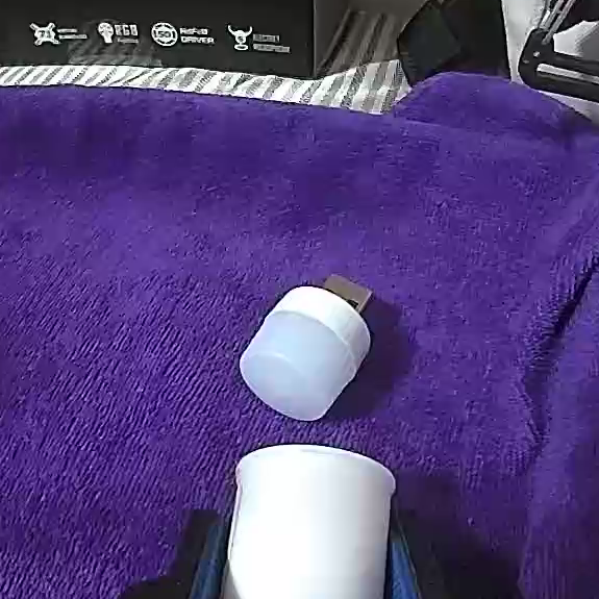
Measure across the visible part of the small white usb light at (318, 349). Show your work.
Actual size ≈ 2.3 cm
Edge pixels: (264, 316), (357, 373)
Size in the image = √((357 − 264)² + (373 − 316)²) = 109 px
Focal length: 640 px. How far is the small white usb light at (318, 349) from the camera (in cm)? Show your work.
Distance from the camera = focal length × actual size / size in the image = 640 × 2.3 / 109 = 13.5 cm
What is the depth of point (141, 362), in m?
0.155
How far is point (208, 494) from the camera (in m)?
0.135
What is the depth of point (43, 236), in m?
0.183
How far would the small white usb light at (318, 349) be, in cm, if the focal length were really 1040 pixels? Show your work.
Distance from the camera = focal length × actual size / size in the image = 1040 × 2.3 / 109 = 21.9 cm
